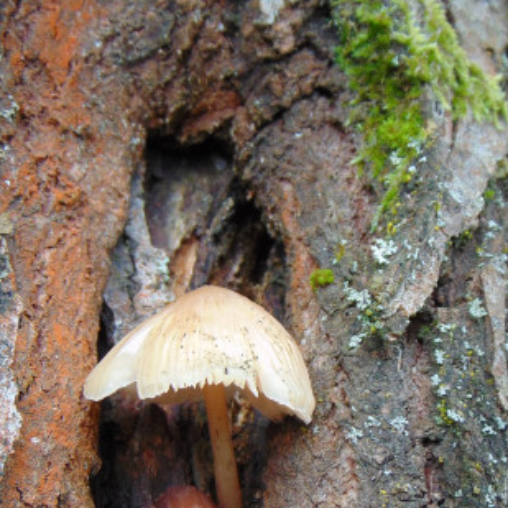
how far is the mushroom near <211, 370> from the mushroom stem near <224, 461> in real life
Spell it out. Three centimetres
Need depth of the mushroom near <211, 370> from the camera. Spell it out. Fifteen centimetres
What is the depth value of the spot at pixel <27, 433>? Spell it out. Fifteen centimetres
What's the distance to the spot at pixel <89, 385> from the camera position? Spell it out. Fifteen centimetres
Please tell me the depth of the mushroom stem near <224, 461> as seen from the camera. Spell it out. Seventeen centimetres
